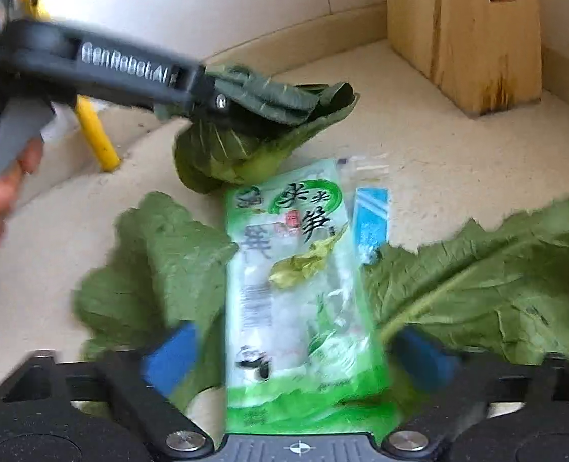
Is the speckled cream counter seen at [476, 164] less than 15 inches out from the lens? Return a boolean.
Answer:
True
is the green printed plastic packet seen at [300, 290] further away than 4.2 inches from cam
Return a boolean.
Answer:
True
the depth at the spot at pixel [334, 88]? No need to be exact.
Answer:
About 7 inches
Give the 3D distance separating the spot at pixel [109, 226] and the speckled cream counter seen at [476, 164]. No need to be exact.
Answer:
About 11 inches
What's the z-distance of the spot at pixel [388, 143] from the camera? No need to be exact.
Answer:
About 10 inches
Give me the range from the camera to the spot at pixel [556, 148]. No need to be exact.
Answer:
About 9 inches
